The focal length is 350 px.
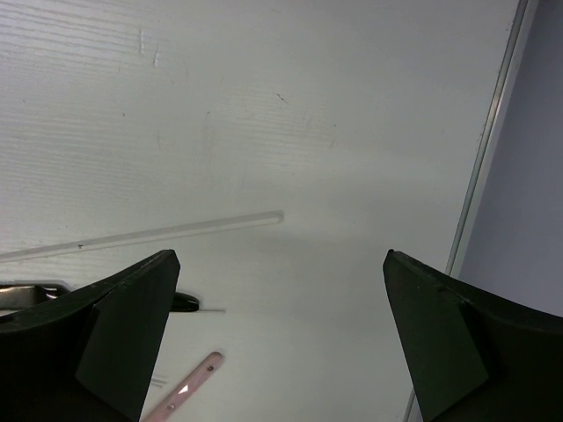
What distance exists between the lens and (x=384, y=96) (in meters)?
0.27

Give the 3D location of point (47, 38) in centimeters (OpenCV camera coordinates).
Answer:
(-14.2, -10.6, 21.1)

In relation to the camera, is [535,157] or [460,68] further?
[535,157]

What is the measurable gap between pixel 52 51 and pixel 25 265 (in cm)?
14.6

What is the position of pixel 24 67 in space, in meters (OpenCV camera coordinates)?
(-0.157, -0.088, 0.212)

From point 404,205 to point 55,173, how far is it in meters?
0.26

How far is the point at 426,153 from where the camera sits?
0.934ft

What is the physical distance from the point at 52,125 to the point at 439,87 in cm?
28.2

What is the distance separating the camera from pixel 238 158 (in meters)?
0.25

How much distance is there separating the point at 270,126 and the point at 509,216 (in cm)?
23.5

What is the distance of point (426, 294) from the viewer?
0.345ft

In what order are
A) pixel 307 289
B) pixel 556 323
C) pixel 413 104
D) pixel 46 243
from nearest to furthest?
pixel 556 323 < pixel 46 243 < pixel 413 104 < pixel 307 289

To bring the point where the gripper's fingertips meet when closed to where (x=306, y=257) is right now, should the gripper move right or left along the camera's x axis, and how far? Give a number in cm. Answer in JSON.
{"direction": "right", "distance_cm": 2.3}

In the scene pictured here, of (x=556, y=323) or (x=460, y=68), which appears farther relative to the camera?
(x=460, y=68)

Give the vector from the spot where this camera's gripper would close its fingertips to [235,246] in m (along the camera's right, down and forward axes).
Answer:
(-0.034, 0.008, 0.122)

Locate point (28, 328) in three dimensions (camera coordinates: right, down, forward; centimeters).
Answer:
(-4.8, 2.3, 6.6)

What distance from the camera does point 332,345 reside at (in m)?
0.32

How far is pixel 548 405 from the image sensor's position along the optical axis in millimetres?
61

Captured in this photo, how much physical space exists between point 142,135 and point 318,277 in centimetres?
17.6

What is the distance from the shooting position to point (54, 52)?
214 mm

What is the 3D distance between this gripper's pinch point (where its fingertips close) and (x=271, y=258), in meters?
0.13

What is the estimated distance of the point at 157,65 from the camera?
227 millimetres

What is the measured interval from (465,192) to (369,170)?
9.6 cm

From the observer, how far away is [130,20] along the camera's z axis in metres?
0.22

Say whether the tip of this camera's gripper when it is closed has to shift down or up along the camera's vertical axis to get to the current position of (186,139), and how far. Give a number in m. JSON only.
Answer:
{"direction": "up", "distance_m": 0.070}

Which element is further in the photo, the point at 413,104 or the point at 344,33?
the point at 413,104

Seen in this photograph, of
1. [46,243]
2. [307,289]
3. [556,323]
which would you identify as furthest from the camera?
[307,289]
